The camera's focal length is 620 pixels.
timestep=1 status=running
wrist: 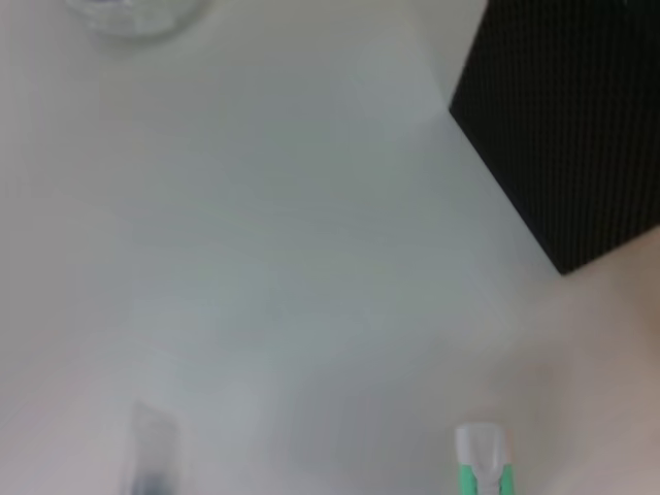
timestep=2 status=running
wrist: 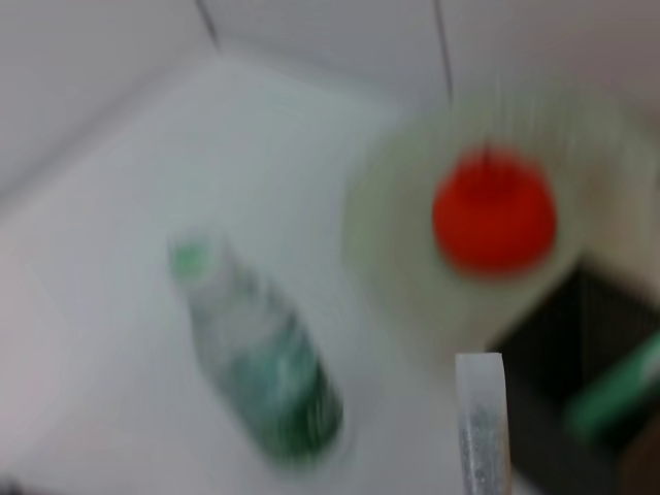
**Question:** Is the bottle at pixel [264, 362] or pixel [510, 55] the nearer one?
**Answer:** the bottle at pixel [264, 362]

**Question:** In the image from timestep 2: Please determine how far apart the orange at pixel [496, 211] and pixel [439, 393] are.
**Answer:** 0.130 m

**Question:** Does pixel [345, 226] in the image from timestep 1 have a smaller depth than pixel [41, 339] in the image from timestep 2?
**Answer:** yep

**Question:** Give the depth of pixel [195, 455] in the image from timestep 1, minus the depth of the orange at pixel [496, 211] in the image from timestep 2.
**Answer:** -0.231 m

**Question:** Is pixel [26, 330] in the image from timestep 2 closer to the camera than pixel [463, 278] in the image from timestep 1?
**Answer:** nope

